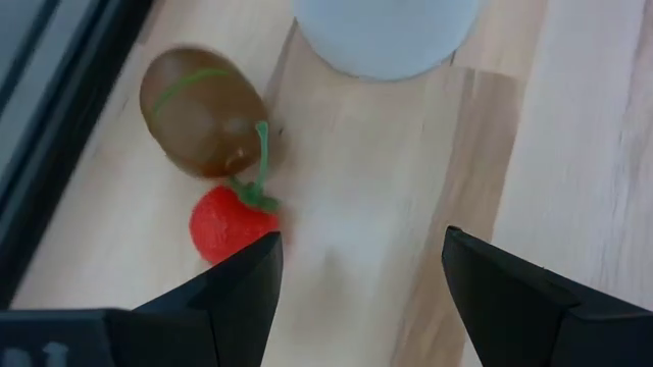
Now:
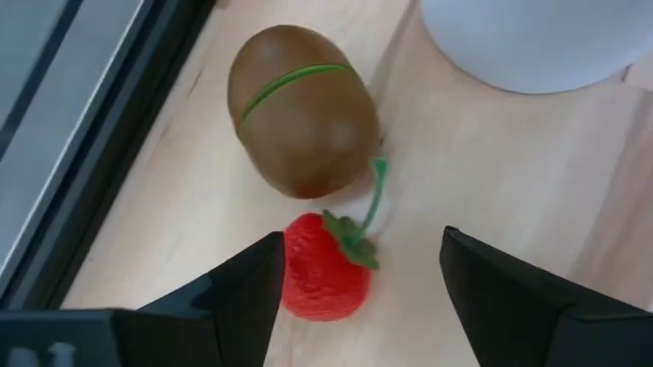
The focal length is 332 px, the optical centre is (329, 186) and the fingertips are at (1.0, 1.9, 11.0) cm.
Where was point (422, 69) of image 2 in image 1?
[307, 72]
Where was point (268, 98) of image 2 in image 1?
[169, 99]
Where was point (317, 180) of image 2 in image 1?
[218, 160]
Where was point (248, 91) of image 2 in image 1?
[154, 95]
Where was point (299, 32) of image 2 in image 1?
[193, 49]
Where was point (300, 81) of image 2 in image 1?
[194, 83]
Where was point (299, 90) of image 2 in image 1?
[193, 90]
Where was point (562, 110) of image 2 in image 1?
[413, 90]
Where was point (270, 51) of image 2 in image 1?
[171, 64]
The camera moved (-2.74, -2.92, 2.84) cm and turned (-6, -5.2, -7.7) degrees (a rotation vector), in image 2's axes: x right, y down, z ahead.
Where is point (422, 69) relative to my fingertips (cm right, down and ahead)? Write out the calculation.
In image 1: (307, 72)
Lens distortion: small
Without the rotation = (307, 72) rotated by (6, 5.2, 7.7) degrees = (355, 32)
Disparity in x = 355 − 422 = -67 px
Pixels from centre = 355 − 329 = 26 px
Depth = (focal length × move right − pixels from centre × move ahead) ÷ disparity = (332 × (-2.74) − 26 × 2.84) ÷ (-67) = (-909.68 − 73.84) ÷ (-67) = -983.52 ÷ (-67) = 14.7 cm
Right of the camera = (x − centre x) × depth ÷ focal length = (422 − 329) × 14.7 ÷ 332 = 4.1 cm
Down from the camera = (y − centre y) × depth ÷ focal length = (69 − 186) × 14.7 ÷ 332 = -5.2 cm
Offset = (right, down, depth) − fingertips = (4.1, -5.2, 14.7) − (1.0, 1.9, 11.0) = (3.1, -7.1, 3.7) cm
Would the fingertips close on that exact spot? no
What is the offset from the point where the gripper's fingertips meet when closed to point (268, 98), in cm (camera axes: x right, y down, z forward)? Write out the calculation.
In image 1: (169, 99)
Lens distortion: small
Without the rotation = (169, 99) rotated by (6, 5.2, 7.7) degrees = (215, 46)
Disparity in x = 215 − 268 = -53 px
Pixels from centre = 215 − 329 = -114 px
Depth = (focal length × move right − pixels from centre × move ahead) ÷ disparity = (332 × (-2.74) − (-114) × 2.84) ÷ (-53) = (-909.68 − (-323.76)) ÷ (-53) = -585.92 ÷ (-53) = 11.1 cm
Right of the camera = (x − centre x) × depth ÷ focal length = (268 − 329) × 11.1 ÷ 332 = -2.0 cm
Down from the camera = (y − centre y) × depth ÷ focal length = (98 − 186) × 11.1 ÷ 332 = -2.9 cm
Offset = (right, down, depth) − fingertips = (-2.0, -2.9, 11.1) − (1.0, 1.9, 11.0) = (-3.0, -4.8, 0.1) cm
Would the fingertips close on that exact spot? no
